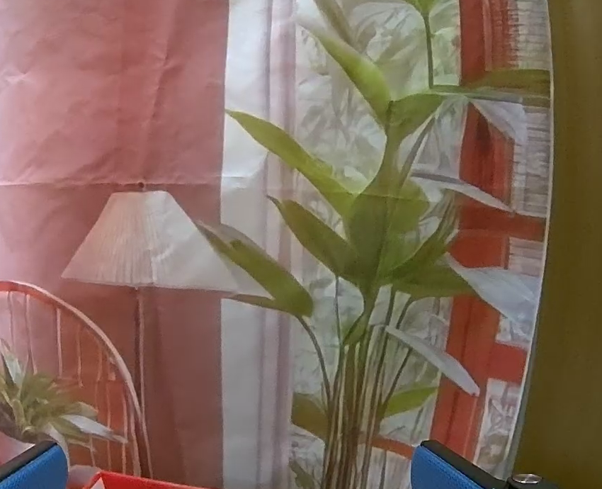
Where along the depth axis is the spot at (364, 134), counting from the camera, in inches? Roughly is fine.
25 in
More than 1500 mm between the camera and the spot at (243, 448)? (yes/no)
no
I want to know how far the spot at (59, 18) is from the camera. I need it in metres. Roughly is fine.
0.69 m
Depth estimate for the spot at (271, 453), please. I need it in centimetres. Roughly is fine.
74 cm
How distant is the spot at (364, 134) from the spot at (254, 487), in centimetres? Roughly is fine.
54 cm
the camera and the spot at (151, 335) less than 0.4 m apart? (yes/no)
no
